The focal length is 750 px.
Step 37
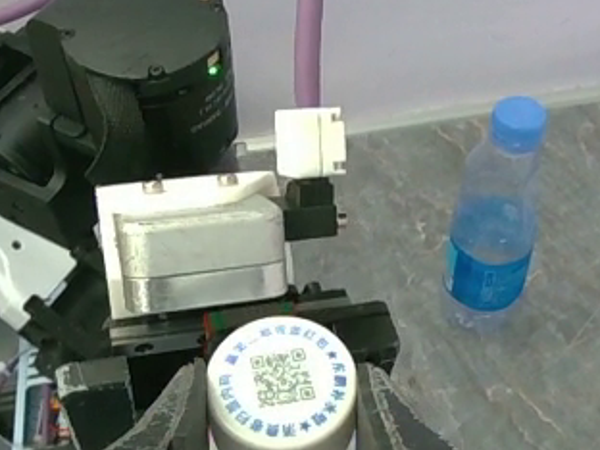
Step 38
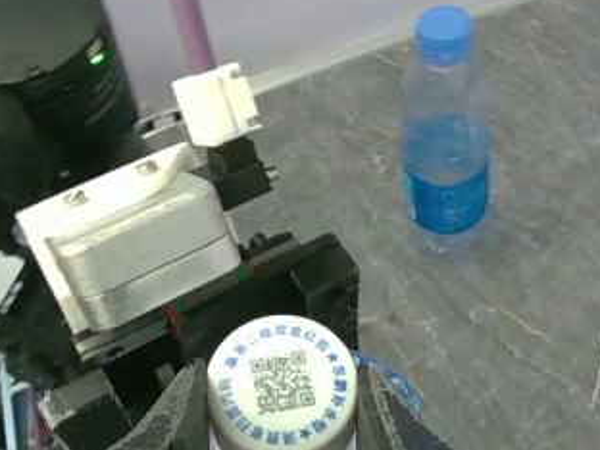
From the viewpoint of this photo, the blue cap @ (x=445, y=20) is 0.433 meters away.
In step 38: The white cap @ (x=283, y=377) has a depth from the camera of 0.136 meters.
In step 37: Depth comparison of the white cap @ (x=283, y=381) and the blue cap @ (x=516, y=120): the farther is the blue cap.
